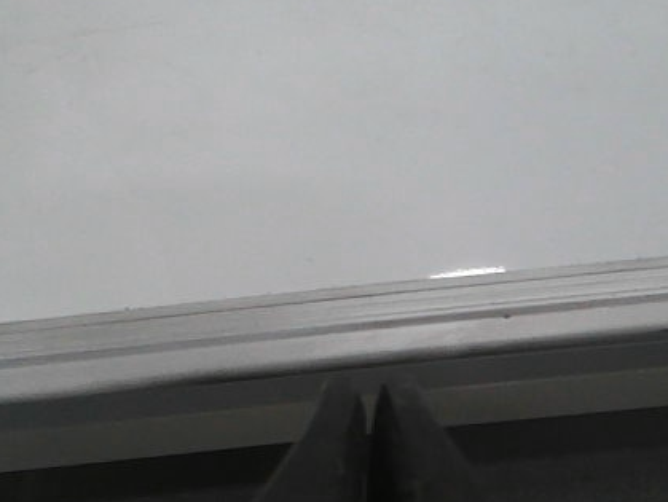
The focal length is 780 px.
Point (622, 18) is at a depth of 202 mm.
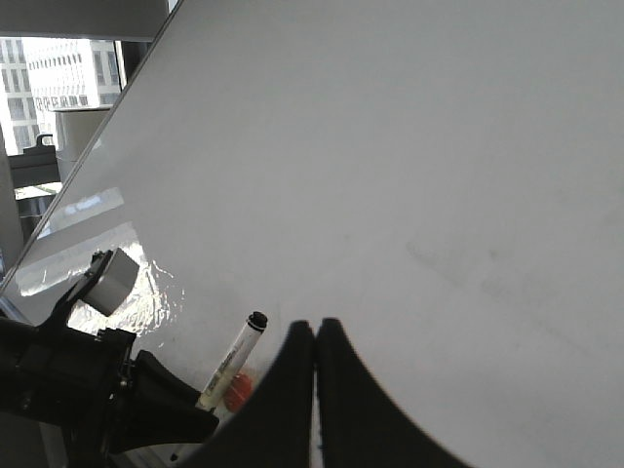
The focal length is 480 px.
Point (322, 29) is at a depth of 538 mm.
